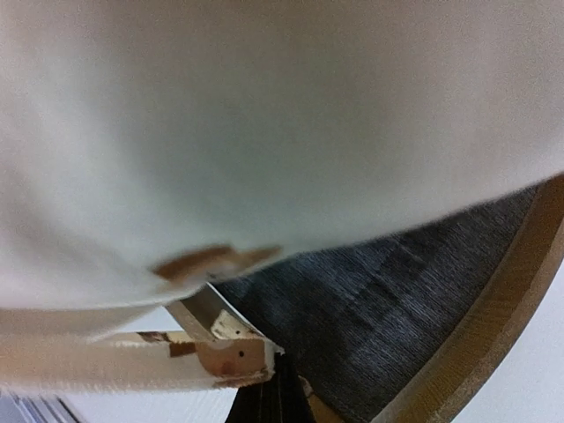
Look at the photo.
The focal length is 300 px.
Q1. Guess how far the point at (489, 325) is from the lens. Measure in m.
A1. 0.099

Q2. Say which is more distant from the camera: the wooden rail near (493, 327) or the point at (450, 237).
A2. point at (450, 237)

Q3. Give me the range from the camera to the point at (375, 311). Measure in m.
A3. 0.134

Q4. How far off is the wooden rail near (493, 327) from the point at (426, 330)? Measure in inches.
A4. 1.3

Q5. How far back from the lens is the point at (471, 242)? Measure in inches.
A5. 5.0

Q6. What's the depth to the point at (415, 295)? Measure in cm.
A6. 12.9

